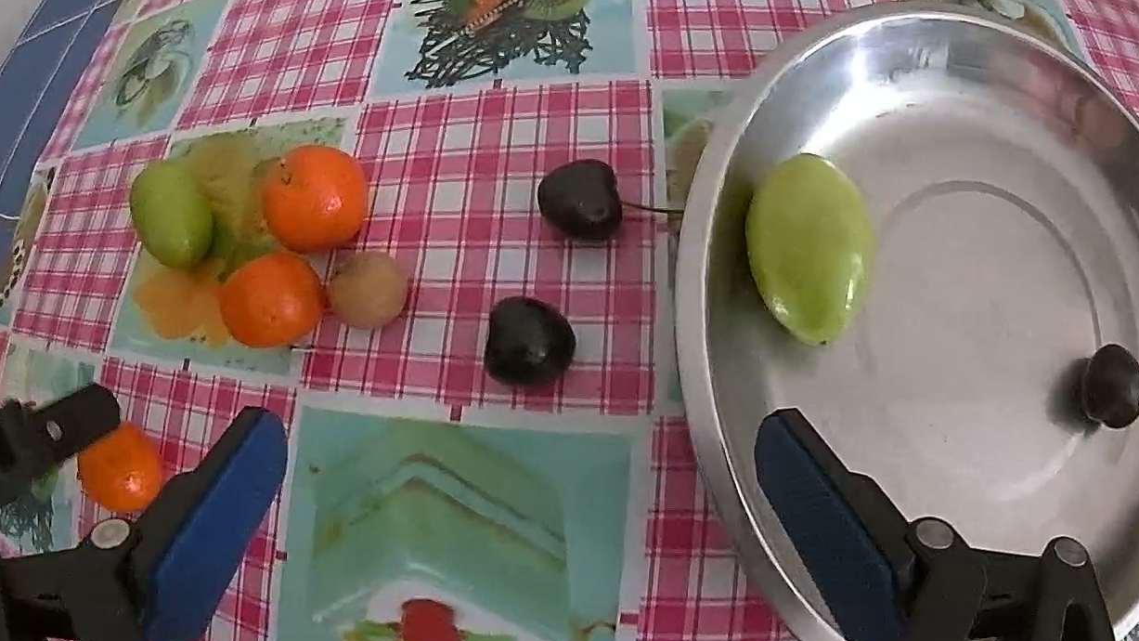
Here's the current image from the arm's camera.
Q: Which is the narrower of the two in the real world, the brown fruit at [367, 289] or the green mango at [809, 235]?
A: The brown fruit.
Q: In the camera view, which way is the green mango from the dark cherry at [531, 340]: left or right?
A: Right.
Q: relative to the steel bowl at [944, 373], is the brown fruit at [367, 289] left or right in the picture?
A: Left.
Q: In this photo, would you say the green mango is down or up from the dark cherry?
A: Up.
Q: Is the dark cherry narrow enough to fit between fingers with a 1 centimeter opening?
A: No.
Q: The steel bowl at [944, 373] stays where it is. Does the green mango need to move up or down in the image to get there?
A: Down.
